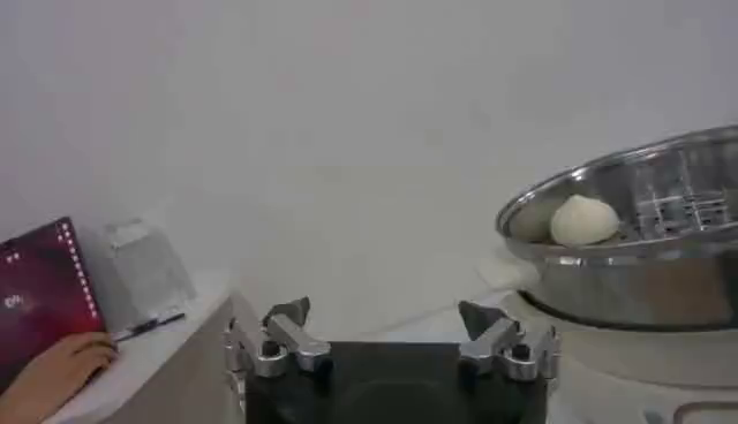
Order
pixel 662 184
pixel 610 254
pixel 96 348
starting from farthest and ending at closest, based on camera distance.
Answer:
pixel 96 348 → pixel 662 184 → pixel 610 254

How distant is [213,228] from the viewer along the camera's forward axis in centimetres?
77.5

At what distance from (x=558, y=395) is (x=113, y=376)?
0.606m

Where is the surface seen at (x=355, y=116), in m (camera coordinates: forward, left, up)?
(0.700, 0.020, 0.176)

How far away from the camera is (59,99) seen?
2.417ft

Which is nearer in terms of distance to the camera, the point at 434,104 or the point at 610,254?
the point at 610,254

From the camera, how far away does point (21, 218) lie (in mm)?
800

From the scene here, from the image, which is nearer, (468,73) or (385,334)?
(468,73)

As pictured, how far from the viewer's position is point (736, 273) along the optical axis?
0.813ft

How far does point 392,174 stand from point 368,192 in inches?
2.30

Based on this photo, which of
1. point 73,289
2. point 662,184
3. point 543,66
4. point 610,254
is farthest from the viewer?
point 73,289

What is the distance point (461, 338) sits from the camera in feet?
2.131

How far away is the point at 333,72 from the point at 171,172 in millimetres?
379

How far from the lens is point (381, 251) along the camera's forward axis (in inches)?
29.91

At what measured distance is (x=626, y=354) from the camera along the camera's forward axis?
31.5 centimetres

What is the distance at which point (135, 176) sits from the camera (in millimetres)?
761

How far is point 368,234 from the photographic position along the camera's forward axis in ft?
2.471

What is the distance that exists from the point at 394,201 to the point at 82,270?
0.647 m

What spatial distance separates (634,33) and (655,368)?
22.34 inches

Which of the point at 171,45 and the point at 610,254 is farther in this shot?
the point at 171,45

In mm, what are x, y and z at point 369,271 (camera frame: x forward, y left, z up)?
(771, -6, -119)

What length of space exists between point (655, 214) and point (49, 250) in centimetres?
105.6

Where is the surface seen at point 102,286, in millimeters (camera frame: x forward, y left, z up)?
(820, 574, -160)
